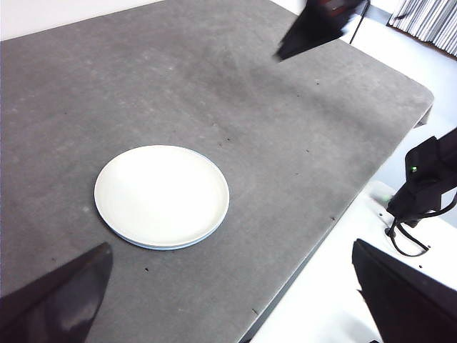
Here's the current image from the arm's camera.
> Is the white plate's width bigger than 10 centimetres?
Yes
